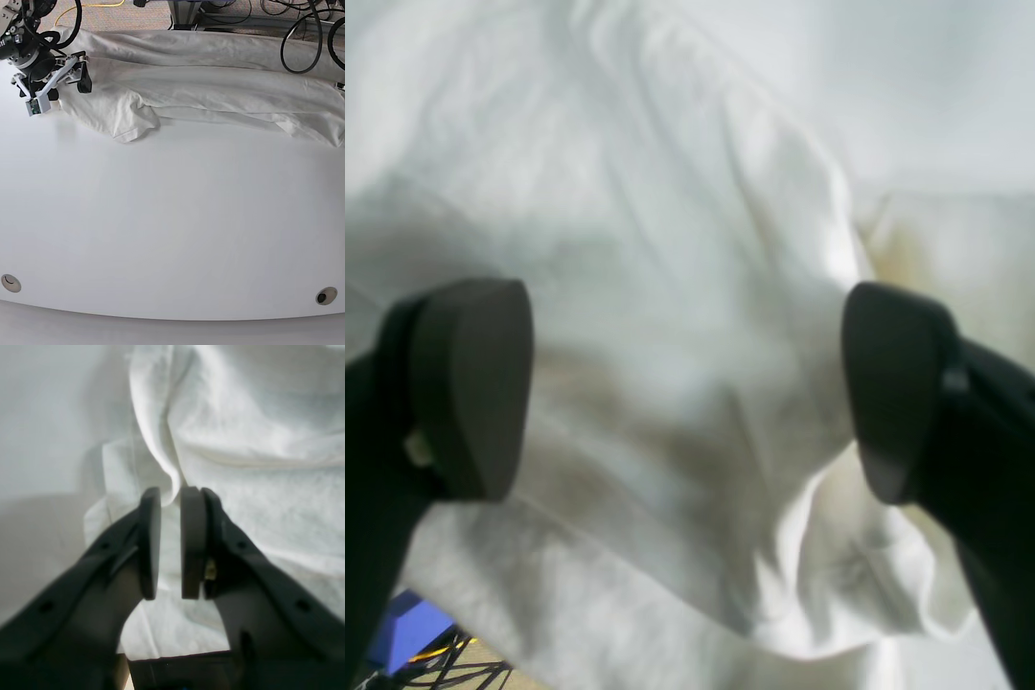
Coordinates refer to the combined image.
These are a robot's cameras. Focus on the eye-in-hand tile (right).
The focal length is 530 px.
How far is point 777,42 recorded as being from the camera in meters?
0.189

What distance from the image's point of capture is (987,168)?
19.2 centimetres

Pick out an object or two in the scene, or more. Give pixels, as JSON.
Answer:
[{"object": "T-shirt", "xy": [643, 193]}]

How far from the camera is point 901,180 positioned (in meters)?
0.194

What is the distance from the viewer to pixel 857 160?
194 mm
